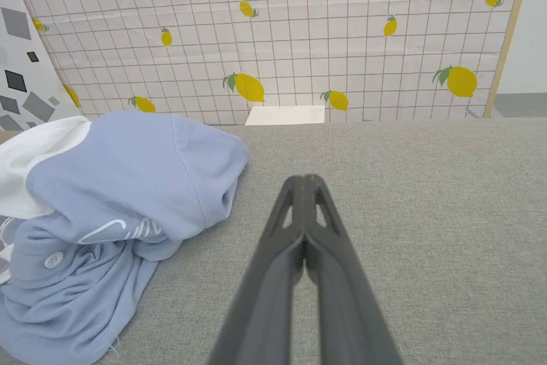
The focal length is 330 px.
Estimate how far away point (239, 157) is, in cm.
33.3
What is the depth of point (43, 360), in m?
0.202
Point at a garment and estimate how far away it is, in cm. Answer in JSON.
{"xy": [113, 220], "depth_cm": 21.6}
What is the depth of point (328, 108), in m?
0.953
